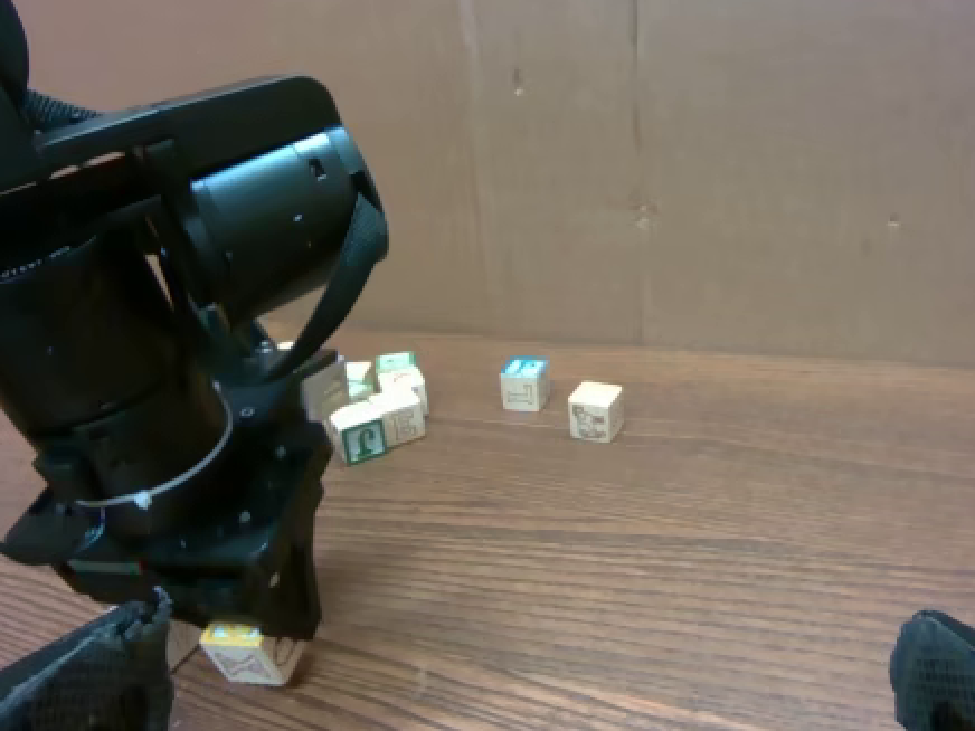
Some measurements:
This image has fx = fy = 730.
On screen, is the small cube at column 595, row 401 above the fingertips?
Yes.
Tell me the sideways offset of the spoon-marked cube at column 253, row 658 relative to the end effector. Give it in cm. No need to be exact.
Should be 13 cm left.
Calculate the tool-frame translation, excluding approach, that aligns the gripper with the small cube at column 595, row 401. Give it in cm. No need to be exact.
It's 3 cm right and 15 cm down in the gripper's frame.
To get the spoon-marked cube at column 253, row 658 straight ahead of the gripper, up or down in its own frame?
It's down.
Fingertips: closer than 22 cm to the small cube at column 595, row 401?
no
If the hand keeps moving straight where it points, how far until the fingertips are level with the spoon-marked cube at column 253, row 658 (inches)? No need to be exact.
6 in or so.
